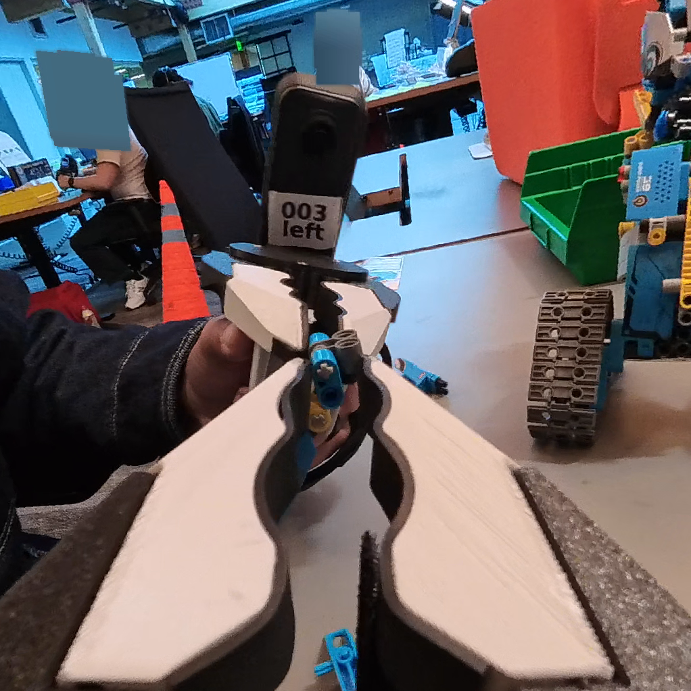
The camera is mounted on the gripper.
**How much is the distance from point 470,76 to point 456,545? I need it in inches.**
About 116.0 in.

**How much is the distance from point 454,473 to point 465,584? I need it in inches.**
About 0.9 in.

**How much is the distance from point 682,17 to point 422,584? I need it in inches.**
About 15.6 in.

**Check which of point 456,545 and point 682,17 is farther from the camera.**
Point 682,17.

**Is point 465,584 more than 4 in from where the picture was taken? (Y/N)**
N.

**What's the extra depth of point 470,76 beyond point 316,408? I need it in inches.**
About 100.2 in.

